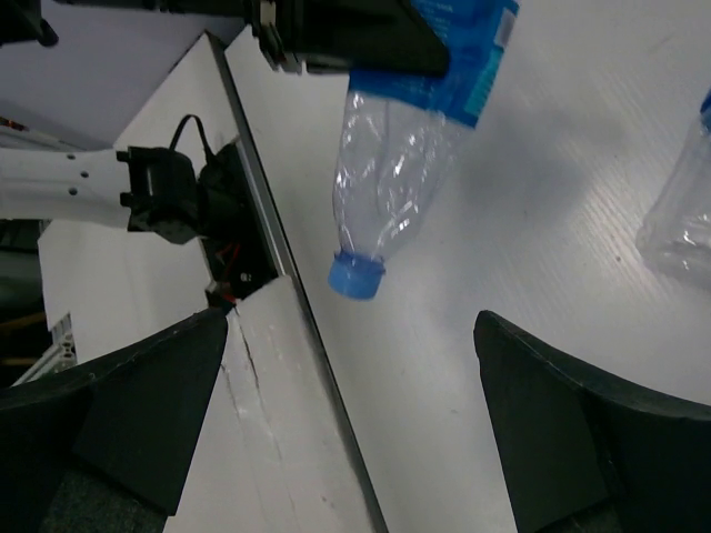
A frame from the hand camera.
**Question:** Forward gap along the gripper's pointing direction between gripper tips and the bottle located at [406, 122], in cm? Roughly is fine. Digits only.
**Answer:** 13

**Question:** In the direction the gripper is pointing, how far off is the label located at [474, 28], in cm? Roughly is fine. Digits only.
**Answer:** 15

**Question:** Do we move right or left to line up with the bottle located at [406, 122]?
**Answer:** right

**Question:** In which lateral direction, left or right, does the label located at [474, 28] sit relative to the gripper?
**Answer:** right

